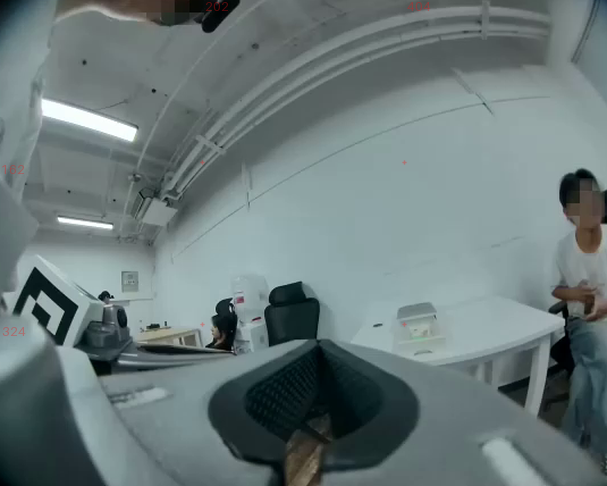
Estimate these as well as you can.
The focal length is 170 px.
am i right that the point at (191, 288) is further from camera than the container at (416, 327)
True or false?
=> True
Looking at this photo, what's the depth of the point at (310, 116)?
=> 161 cm
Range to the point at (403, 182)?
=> 105 cm
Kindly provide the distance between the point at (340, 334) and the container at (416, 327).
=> 65 cm
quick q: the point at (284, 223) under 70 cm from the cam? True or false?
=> False
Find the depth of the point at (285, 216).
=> 158 cm
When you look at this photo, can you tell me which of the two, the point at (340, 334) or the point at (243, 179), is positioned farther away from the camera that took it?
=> The point at (243, 179)
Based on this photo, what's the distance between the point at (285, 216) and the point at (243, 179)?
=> 89 cm
